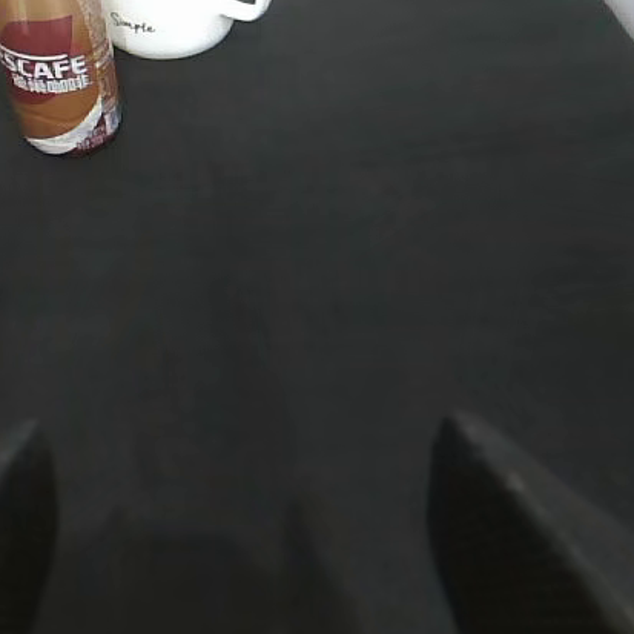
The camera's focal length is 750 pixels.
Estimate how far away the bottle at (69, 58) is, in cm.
35.4
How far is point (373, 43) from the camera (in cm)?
45.0
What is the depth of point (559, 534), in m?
0.08
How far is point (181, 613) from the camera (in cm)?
26.1
